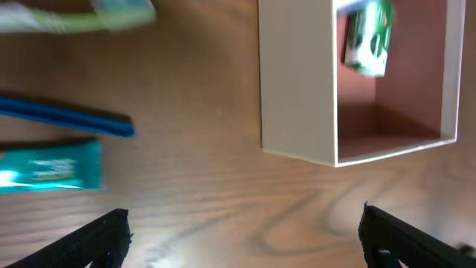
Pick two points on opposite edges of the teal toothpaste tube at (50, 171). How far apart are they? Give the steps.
Physical span: about 2.9 cm
Edge pixels: (50, 145), (51, 189)
Span in pixels = sqrt((51 - 50)^2 + (189 - 145)^2) = 44 px
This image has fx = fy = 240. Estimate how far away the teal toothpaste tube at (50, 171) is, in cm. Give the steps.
Depth = focal length * physical span / span in pixels = 240 * 2.9 / 44 = 15.8 cm
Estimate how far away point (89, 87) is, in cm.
17.0
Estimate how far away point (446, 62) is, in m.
0.254
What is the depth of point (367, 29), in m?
0.267
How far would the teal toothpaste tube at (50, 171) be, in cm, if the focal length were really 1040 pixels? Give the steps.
Depth = focal length * physical span / span in pixels = 1040 * 2.9 / 44 = 68.5 cm
